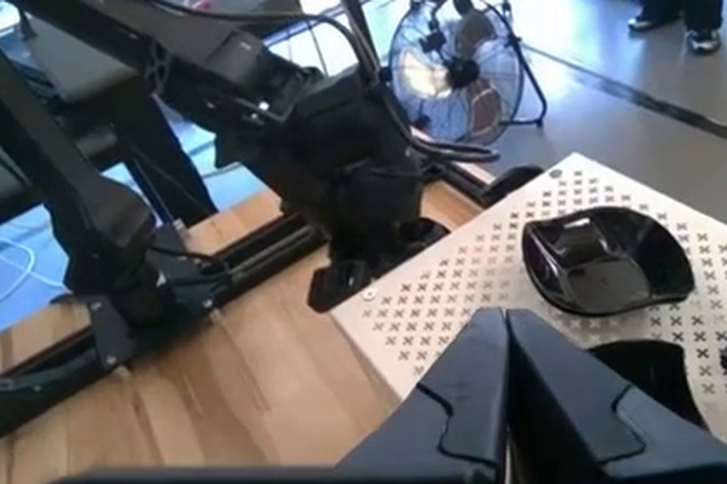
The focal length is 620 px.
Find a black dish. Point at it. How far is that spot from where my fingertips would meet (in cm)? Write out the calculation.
Where the fingertips would meet: pixel (514, 331), depth ~ 10.9 cm
Black dish: pixel (607, 265), depth ~ 37.2 cm
Ahead = object depth - fingertip depth = 37.2 - 10.9 = 26.3 cm
Right of the fingertips ~ 8.2 cm
Down from the fingertips ~ 0.5 cm
Straight-line distance = sqrt(ahead**2 + right**2 + down**2) = sqrt(26.3**2 + 8.2**2 + 0.5**2) = 27.6 cm
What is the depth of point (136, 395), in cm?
61.4
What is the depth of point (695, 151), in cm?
214.2
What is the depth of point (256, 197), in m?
0.84
